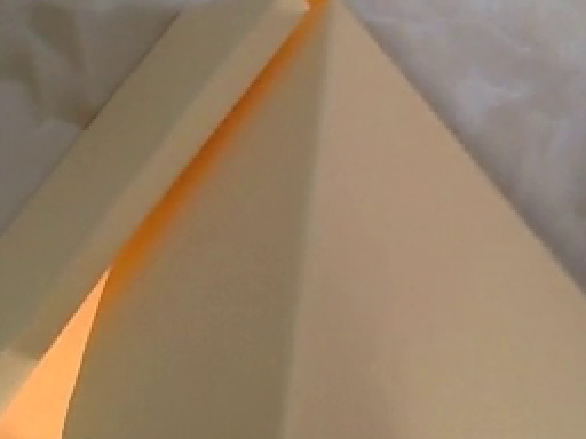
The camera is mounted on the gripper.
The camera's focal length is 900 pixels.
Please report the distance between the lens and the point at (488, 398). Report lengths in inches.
About 5.4 in.
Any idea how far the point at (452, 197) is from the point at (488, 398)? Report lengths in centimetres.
About 3.8 cm.
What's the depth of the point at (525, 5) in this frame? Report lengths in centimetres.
About 23.2 cm.
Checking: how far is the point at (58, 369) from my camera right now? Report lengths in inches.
About 6.0 in.
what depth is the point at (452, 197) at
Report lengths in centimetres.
About 15.9 cm.
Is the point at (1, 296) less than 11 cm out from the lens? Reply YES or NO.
NO.
